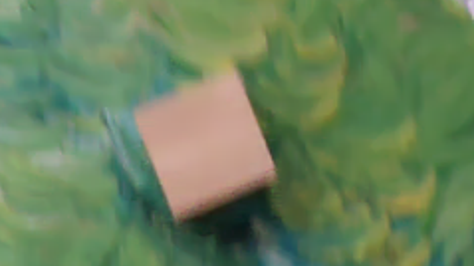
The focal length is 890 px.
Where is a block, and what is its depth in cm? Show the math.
Location: (199, 126)
Edges: (183, 87), (227, 200)
Size in the image = √((227 - 183)² + (200 - 87)²) = 121 px
Actual size ≈ 6.4 cm
Distance from the camera = focal length · actual size / size in the image = 890 · 6.4 / 121 = 47.1 cm
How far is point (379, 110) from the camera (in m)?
0.535
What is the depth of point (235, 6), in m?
0.526
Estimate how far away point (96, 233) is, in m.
0.530
